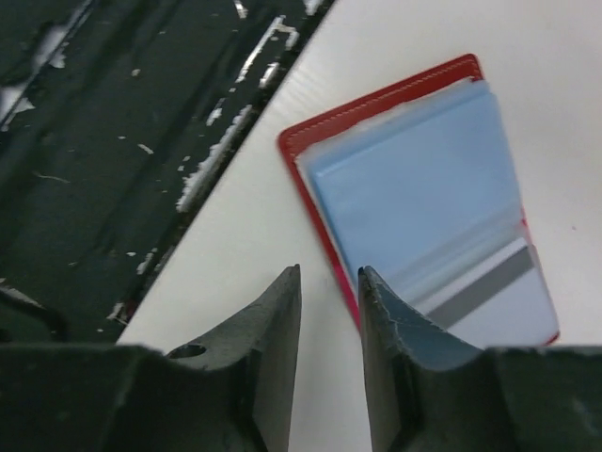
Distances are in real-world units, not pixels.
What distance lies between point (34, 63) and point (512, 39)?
7.81 inches

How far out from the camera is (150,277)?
5.99 inches

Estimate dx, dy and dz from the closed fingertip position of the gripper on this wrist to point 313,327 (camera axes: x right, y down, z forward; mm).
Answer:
(-5, 26, 23)

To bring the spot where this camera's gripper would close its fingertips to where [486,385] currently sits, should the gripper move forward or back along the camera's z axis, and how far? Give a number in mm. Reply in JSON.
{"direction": "back", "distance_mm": 117}

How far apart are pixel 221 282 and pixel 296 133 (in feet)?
0.21

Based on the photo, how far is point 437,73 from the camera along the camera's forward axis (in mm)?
177

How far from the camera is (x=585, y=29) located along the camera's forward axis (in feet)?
0.67

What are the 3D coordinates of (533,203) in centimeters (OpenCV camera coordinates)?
(12.2, -1.2, 20.2)

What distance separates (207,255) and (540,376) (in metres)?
0.14

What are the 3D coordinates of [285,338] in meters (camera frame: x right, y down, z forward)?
(-0.003, 0.027, 0.097)

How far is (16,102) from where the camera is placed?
13.3cm

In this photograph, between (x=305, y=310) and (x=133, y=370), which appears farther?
(x=305, y=310)

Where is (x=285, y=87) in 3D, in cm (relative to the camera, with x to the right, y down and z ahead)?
(-0.6, -5.4, 16.0)

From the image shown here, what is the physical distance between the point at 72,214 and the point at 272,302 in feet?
0.27

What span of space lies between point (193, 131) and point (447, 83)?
112 mm

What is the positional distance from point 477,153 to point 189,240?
12.9 cm

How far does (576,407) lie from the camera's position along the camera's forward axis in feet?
0.10

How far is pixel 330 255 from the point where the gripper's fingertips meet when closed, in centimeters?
1.9

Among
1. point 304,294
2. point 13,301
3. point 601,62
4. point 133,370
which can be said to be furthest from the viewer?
point 601,62

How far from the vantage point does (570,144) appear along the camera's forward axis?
0.21 meters

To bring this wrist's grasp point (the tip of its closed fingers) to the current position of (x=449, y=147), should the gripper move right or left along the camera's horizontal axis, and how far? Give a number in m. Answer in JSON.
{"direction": "right", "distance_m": 0.054}

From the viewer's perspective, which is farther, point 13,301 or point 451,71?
point 451,71

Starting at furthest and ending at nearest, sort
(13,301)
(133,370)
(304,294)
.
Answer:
(304,294)
(13,301)
(133,370)

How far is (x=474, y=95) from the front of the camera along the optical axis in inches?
6.90

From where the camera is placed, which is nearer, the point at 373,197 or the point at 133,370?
the point at 133,370

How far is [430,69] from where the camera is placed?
177 mm

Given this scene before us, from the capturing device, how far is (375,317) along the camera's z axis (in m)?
0.09
